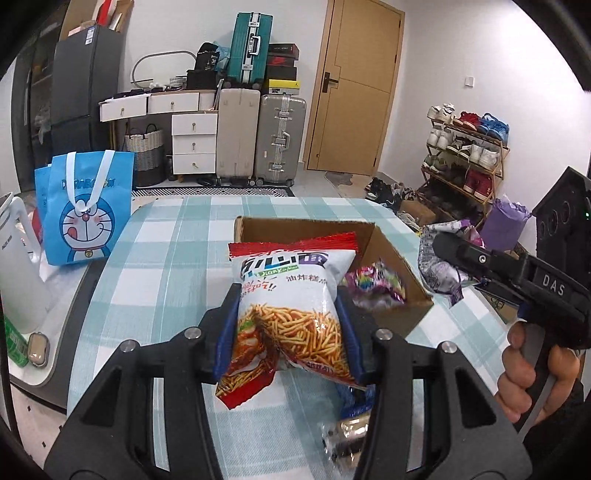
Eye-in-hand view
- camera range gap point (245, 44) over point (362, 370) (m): 1.4
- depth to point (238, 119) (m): 1.7
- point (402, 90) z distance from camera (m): 2.4
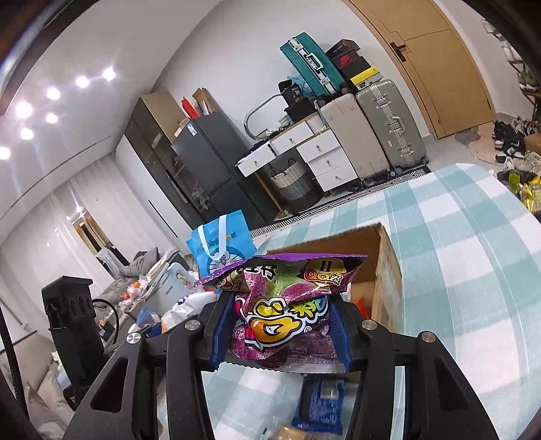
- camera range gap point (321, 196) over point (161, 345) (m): 2.2
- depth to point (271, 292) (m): 0.1
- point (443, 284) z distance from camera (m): 0.2
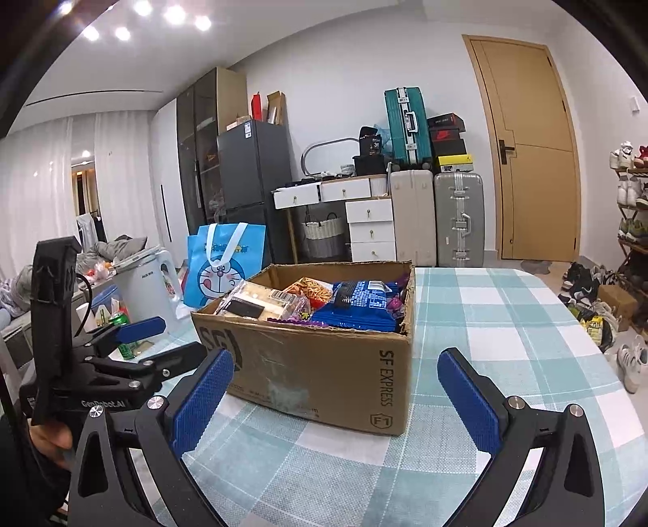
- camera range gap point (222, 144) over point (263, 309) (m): 1.9
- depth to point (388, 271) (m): 0.3
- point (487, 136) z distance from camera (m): 1.8
